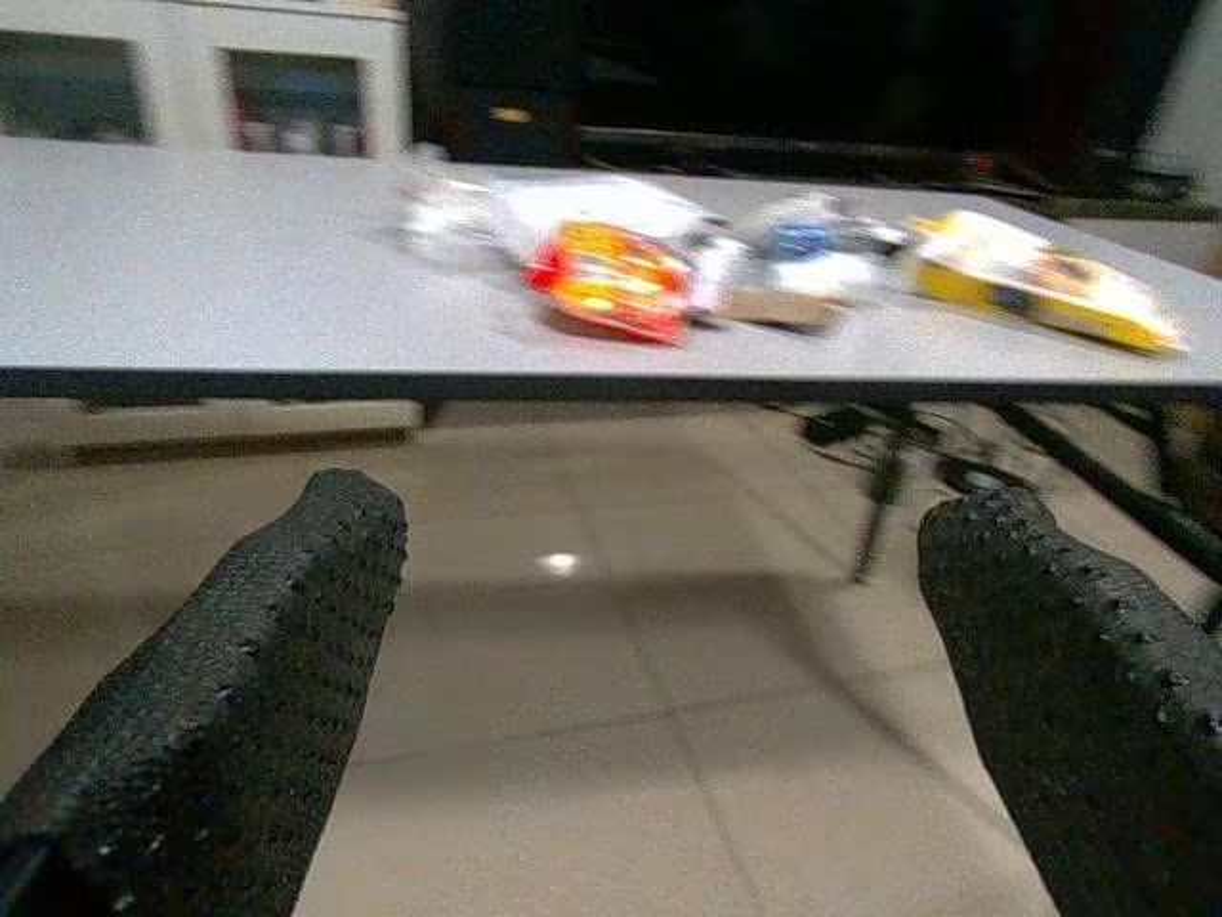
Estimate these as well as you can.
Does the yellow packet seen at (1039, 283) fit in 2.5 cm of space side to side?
nope
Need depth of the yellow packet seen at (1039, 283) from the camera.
It's 59.5 cm away.
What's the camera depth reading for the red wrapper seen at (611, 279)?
It's 50.0 cm away.
